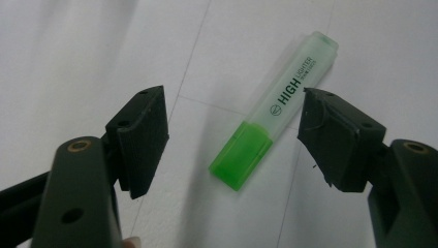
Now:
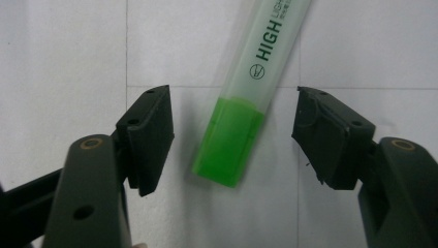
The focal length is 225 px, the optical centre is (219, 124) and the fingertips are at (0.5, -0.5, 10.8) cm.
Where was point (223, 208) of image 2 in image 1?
[224, 208]
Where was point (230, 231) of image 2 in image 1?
[225, 230]
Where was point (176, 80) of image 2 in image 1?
[215, 101]
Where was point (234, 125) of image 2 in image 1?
[249, 143]
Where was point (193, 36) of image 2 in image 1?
[236, 75]
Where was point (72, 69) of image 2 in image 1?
[143, 73]
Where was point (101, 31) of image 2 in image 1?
[172, 53]
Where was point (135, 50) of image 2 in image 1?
[192, 72]
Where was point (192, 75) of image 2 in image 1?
[227, 101]
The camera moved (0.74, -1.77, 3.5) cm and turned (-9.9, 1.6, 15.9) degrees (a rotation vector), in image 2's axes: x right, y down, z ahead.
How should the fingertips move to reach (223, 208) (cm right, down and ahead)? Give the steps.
Same point in image 1: (224, 208)
Lens distortion: small
Without the rotation = (224, 208) rotated by (9.9, -1.6, -15.9) degrees = (234, 163)
Parallax in y = 163 - 208 = -45 px
Pixels from centre = 163 - 124 = 39 px
Depth = (focal length × move down - pixels from centre × move ahead) / parallax = (225 × (-1.77) - 39 × 3.5) / (-45) = (-398.25 - 136.5) / (-45) = -534.75 / (-45) = 11.9 cm
Right of the camera = (x - centre x) × depth / focal length = (223 - 219) × 11.9 / 225 = 0.2 cm
Down from the camera = (y - centre y) × depth / focal length = (208 - 124) × 11.9 / 225 = 4.4 cm
Offset = (right, down, depth) - fingertips = (0.2, 4.4, 11.9) - (0.5, -0.5, 10.8) = (-0.3, 4.9, 1.1) cm
Would the fingertips close on that exact spot? no
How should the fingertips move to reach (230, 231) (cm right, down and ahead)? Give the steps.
Same point in image 1: (225, 230)
Lens distortion: small
Without the rotation = (225, 230) rotated by (9.9, -1.6, -15.9) degrees = (240, 182)
Parallax in y = 182 - 231 = -49 px
Pixels from centre = 182 - 124 = 58 px
Depth = (focal length × move down - pixels from centre × move ahead) / parallax = (225 × (-1.77) - 58 × 3.5) / (-49) = (-398.25 - 203) / (-49) = -601.25 / (-49) = 12.3 cm
Right of the camera = (x - centre x) × depth / focal length = (230 - 219) × 12.3 / 225 = 0.6 cm
Down from the camera = (y - centre y) × depth / focal length = (231 - 124) × 12.3 / 225 = 5.8 cm
Offset = (right, down, depth) - fingertips = (0.6, 5.8, 12.3) - (0.5, -0.5, 10.8) = (0.1, 6.3, 1.5) cm
Would the fingertips close on that exact spot? no
